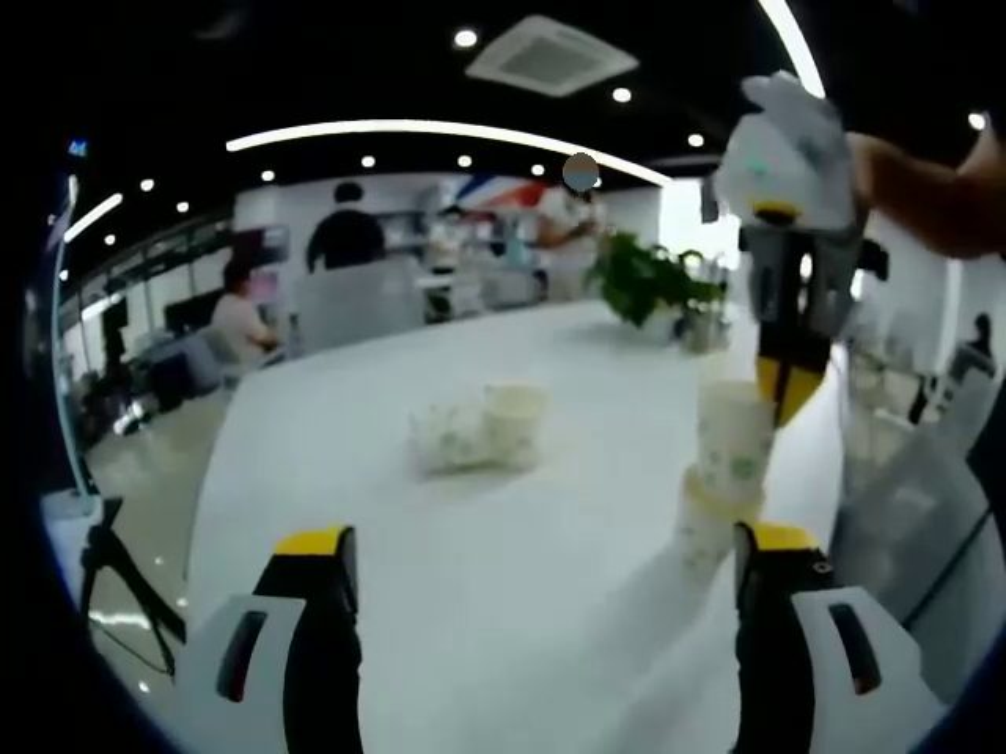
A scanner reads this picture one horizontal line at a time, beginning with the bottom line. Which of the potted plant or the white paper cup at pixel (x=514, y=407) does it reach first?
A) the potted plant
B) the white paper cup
B) the white paper cup
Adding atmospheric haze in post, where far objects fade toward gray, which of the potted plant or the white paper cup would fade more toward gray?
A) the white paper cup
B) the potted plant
B) the potted plant
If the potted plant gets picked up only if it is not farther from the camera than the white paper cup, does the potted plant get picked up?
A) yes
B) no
B) no
